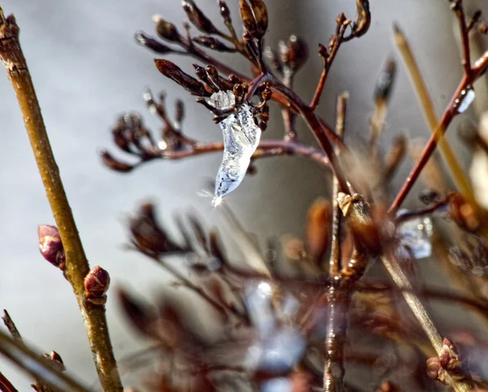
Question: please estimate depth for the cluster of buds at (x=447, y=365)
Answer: 141 millimetres.

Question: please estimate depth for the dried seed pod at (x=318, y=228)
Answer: 186 millimetres.

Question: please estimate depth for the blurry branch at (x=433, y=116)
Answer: 167 millimetres.

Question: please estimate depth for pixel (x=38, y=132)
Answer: 144 millimetres.

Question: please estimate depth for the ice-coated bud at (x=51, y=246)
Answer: 148 millimetres.

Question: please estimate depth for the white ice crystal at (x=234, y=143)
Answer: 145 millimetres.

